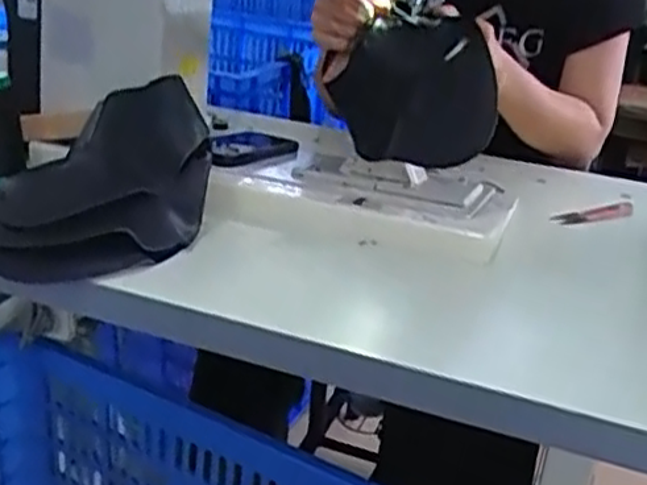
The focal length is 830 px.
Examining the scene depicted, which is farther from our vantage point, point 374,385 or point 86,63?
point 86,63

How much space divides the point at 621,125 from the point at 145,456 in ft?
5.32

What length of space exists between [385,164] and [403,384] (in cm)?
34.0

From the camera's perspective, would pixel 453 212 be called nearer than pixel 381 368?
No

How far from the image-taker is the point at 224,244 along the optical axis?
2.943 feet

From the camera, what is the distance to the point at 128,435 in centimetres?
89.5

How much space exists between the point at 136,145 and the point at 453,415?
0.41 meters

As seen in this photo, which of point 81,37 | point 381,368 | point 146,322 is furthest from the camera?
point 81,37

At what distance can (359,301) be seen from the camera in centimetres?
86.3

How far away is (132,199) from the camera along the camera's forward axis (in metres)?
0.80

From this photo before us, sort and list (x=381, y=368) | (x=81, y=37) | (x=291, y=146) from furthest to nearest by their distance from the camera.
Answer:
(x=291, y=146) → (x=81, y=37) → (x=381, y=368)

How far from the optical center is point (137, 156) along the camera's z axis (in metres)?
0.82

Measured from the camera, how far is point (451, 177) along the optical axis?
96.7 centimetres

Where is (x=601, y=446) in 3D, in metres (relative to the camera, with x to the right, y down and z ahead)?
(0.196, 0.143, 0.583)

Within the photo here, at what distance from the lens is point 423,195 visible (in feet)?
2.95

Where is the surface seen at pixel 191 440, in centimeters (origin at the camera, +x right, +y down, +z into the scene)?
(-13.5, 20.3, 84.3)

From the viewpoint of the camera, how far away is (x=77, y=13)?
3.189ft

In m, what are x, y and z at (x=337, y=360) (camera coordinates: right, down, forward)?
(0.011, 0.093, 0.651)

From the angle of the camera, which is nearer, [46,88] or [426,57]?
[426,57]

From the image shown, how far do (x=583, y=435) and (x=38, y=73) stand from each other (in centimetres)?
76.7

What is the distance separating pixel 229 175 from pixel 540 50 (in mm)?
546

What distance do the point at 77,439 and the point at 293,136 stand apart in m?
0.47

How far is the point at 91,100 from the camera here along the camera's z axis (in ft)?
3.23
